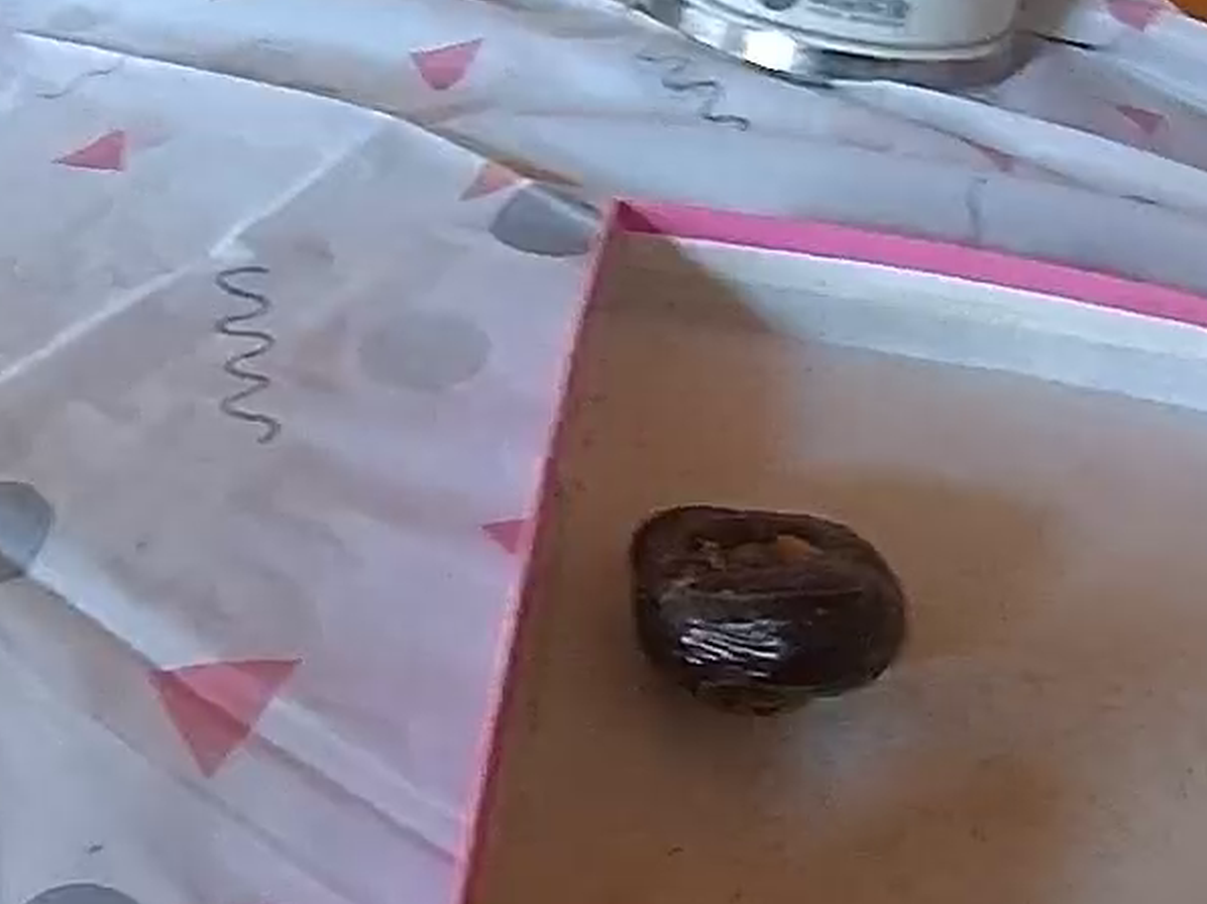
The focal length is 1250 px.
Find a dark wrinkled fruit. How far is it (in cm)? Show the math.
Location: (755, 610)
Edge pixels: (634, 609), (905, 609)
Apparent size = 905 - 634 = 271 px
Real size ~ 4.4 cm
Distance = focal length * real size / apparent size = 1250 * 4.4 / 271 = 20.3 cm
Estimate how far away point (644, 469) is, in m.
0.256
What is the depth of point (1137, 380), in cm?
29.1
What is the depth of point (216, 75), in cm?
37.1
